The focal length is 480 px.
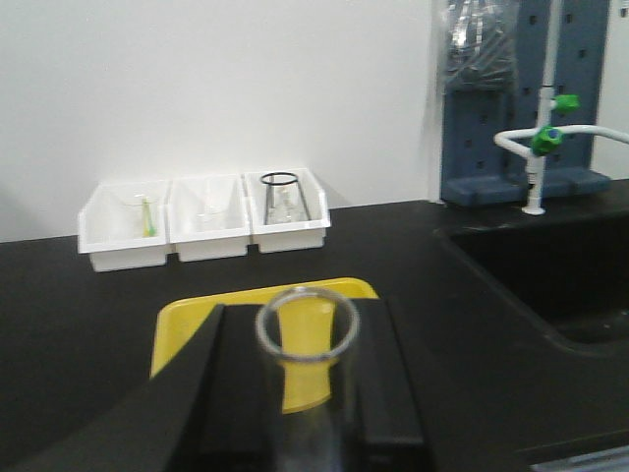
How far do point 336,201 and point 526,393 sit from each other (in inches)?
26.68

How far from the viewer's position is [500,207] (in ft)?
3.780

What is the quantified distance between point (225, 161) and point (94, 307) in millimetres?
439

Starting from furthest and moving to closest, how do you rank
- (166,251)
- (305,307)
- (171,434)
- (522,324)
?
(166,251) → (522,324) → (305,307) → (171,434)

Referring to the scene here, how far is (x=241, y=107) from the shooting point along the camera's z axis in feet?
3.500

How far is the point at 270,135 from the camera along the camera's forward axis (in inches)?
43.37

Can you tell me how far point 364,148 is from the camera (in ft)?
3.803

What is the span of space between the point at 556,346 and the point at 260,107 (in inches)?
28.75

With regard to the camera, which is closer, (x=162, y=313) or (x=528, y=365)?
(x=528, y=365)

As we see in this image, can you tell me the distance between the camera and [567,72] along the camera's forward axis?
1.162 metres

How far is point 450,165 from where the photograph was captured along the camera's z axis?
1.186 m

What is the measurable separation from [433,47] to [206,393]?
1.136 metres

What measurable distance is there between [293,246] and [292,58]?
16.15 inches

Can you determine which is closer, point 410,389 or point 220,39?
point 410,389

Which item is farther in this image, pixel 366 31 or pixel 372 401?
pixel 366 31

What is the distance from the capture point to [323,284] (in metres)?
0.785

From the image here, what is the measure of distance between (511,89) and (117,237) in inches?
36.07

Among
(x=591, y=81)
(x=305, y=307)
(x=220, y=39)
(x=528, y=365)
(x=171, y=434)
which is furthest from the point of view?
(x=591, y=81)

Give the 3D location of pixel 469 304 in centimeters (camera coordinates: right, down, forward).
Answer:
(26.1, 14.1, 77.5)

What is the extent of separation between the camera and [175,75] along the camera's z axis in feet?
3.331

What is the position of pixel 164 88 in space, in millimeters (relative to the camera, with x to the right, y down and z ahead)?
(-293, -265, 1021)

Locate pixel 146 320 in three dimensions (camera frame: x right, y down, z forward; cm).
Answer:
(-24.6, 16.3, 75.9)

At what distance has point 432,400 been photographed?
86mm
